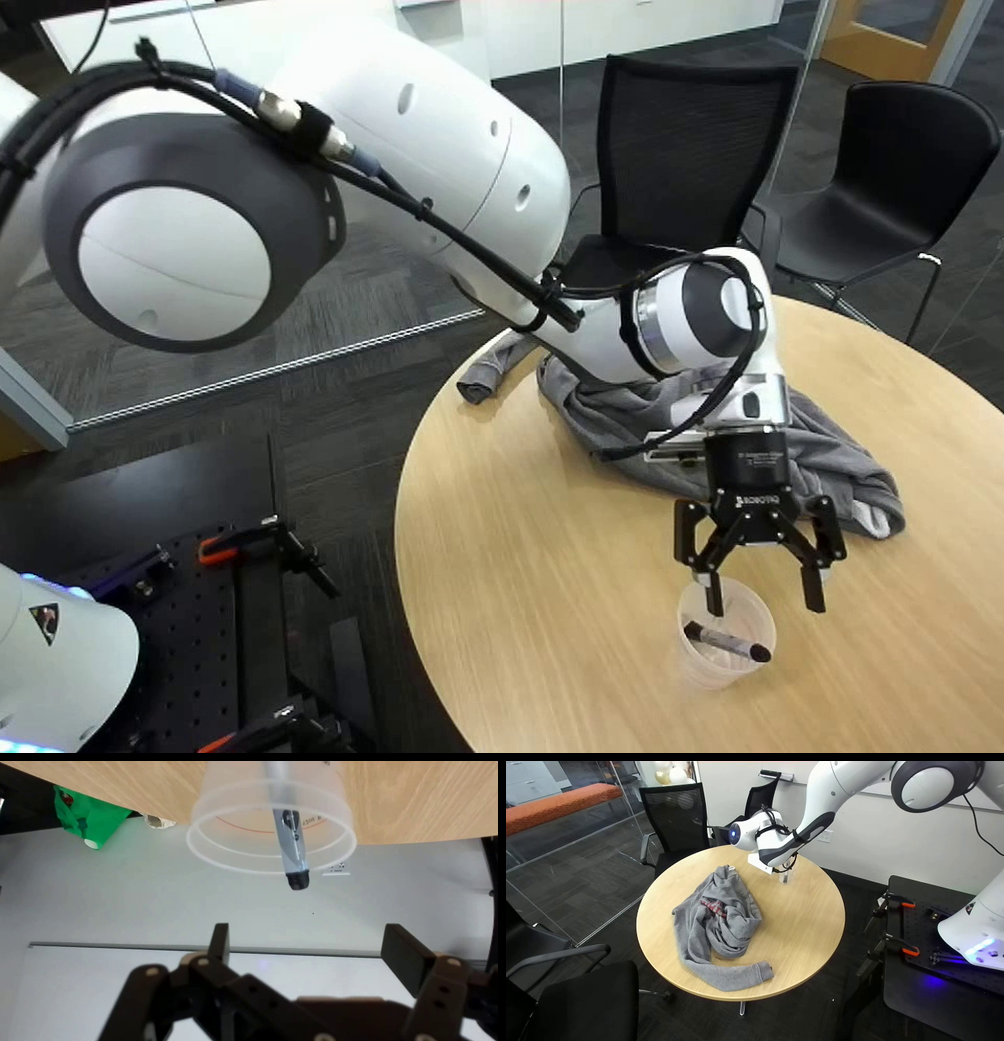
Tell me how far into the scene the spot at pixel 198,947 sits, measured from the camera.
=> Approximately 1.40 meters.
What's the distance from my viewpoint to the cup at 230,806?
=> Maybe 0.13 meters.
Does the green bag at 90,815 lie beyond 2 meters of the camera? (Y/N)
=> N
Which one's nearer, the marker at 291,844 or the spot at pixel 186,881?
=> The marker at 291,844 is nearer the lens.
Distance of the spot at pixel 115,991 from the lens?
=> The spot at pixel 115,991 sits about 1.48 meters away.
